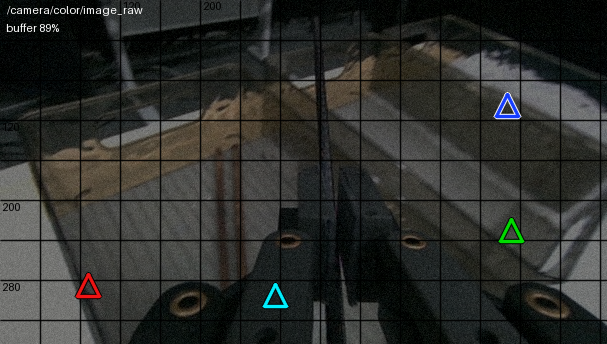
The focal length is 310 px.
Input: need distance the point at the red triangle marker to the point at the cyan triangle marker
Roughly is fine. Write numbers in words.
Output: twelve centimetres
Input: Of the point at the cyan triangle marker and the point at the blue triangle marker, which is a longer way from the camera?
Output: the point at the blue triangle marker
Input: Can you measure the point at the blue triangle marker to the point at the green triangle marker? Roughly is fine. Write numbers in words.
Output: eleven centimetres
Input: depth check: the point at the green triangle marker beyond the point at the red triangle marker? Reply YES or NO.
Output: YES
